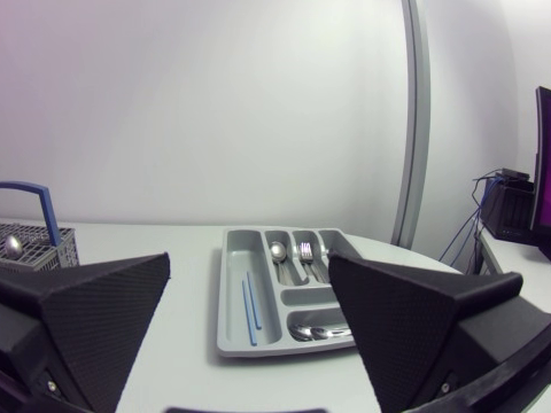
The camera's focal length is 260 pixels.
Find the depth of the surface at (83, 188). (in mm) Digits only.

663

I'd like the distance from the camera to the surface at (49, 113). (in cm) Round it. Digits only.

56

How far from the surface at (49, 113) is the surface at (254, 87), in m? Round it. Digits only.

0.68

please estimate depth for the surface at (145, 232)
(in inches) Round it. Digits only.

27

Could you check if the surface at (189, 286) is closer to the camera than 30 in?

Yes.

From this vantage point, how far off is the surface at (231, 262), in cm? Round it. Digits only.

56

